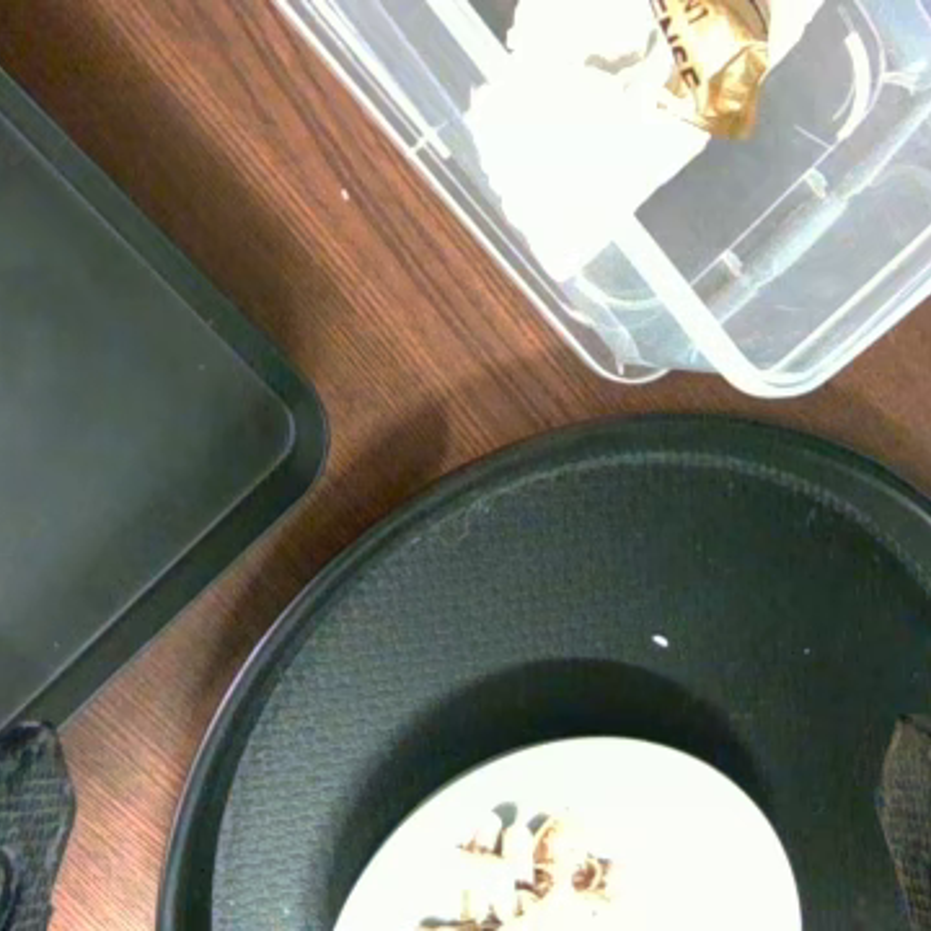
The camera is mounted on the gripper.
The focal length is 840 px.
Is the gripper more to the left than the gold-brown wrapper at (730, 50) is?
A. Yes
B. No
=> A
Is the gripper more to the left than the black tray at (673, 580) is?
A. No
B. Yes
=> B
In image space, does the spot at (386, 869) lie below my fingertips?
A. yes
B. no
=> A
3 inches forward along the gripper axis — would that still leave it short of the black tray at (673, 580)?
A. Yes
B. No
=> A
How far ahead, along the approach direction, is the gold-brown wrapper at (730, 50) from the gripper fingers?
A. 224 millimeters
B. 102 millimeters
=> A
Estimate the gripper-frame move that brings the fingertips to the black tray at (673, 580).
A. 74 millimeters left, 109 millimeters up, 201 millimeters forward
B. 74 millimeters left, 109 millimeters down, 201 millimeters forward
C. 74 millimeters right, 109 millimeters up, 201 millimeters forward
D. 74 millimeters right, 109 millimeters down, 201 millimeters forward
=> D
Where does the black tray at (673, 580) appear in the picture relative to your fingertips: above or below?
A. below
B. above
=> B
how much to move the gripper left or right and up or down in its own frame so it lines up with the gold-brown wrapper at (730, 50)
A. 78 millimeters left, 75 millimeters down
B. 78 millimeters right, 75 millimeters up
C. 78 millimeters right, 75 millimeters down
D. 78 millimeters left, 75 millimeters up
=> B
